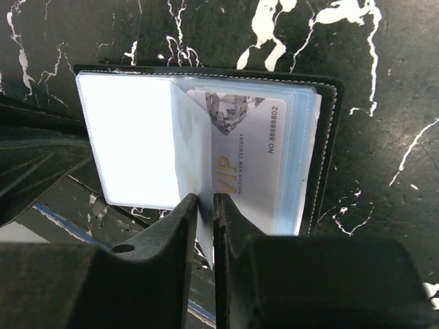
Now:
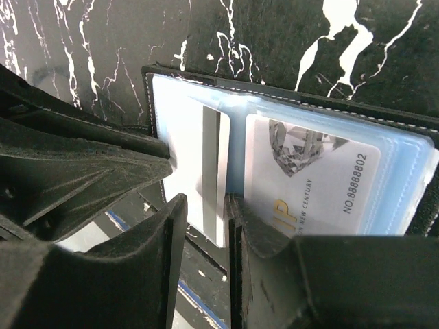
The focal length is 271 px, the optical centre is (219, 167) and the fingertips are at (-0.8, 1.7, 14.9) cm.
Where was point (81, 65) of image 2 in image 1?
[9, 58]
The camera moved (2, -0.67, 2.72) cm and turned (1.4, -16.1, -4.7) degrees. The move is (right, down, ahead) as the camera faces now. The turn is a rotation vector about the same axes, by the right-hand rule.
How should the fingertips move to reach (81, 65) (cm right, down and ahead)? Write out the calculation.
In image 1: (9, 58)
Lens distortion: small
Without the rotation = (9, 58) rotated by (-1.4, 16.1, 4.7) degrees = (120, 69)
Parallax in x = 120 − 81 = 39 px
Pixels from centre = 120 − 219 = -99 px
Depth = (focal length × move right − pixels from centre × move ahead) ÷ parallax = (271 × 2 − (-99) × 2.72) ÷ 39 = (542 − (-269.28)) ÷ 39 = 811.28 ÷ 39 = 20.8 cm
Right of the camera ≈ -10.8 cm
Down from the camera ≈ -7.9 cm
Offset = (right, down, depth) − fingertips = (-10.8, -7.9, 20.8) − (-0.8, 1.7, 14.9) = (-10.0, -9.6, 5.9) cm
Is that point where the fingertips would close? no
